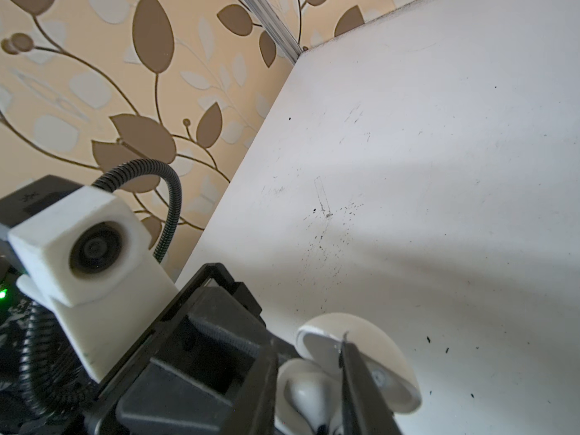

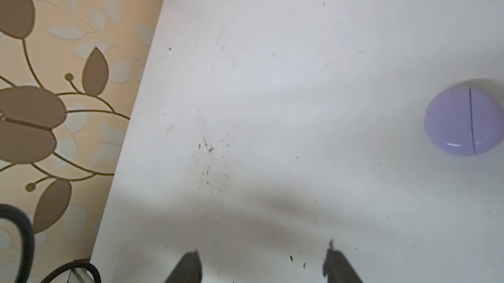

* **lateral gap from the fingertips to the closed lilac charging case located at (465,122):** Right: 147 mm.
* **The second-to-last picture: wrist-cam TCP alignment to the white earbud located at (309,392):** Right: 1 mm / down: 13 mm.
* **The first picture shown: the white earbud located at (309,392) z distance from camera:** 99 mm.
